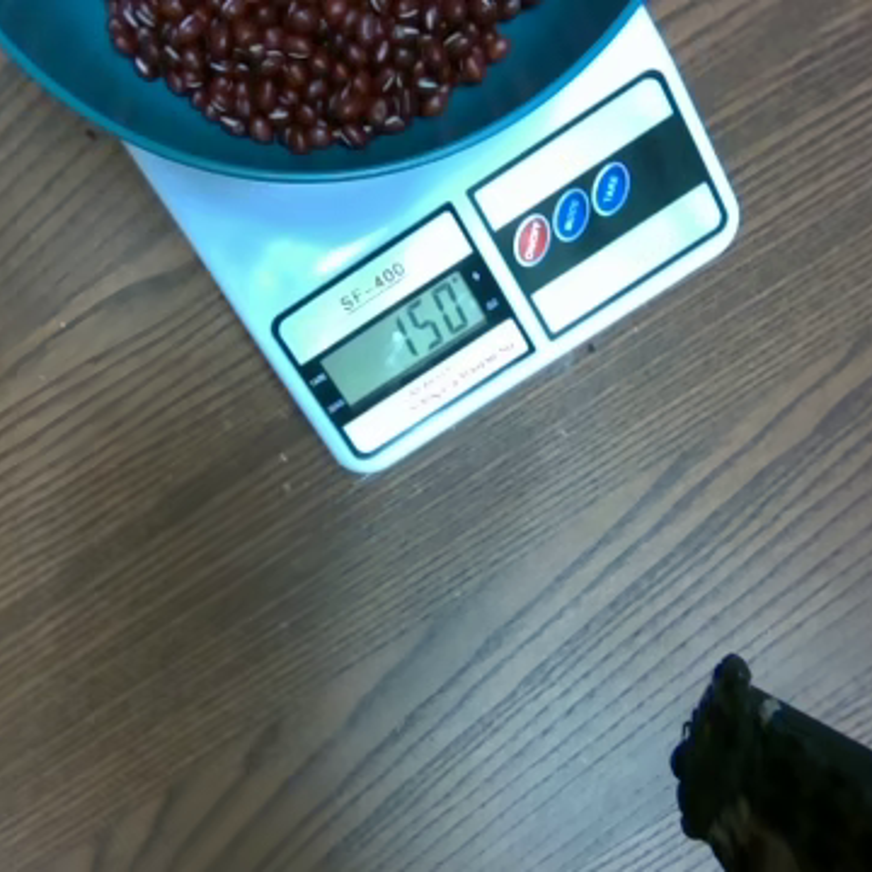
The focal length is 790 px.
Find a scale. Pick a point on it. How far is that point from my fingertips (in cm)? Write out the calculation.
Where the fingertips would meet: at (322, 717), depth ≈ 9.5 cm
Scale: at (420, 279), depth ≈ 24.8 cm
Ahead = object depth - fingertip depth = 24.8 - 9.5 = 15.3 cm
Right of the fingertips ≈ 2.9 cm
Down from the fingertips ≈ -8.4 cm
Straight-line distance = sqrt(ahead^2 + right^2 + down^2) = sqrt(15.3^2 + 2.9^2 + (-8.4)^2) = 17.7 cm
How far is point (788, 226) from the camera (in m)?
0.267
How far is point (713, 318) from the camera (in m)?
0.272
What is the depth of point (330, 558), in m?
0.284
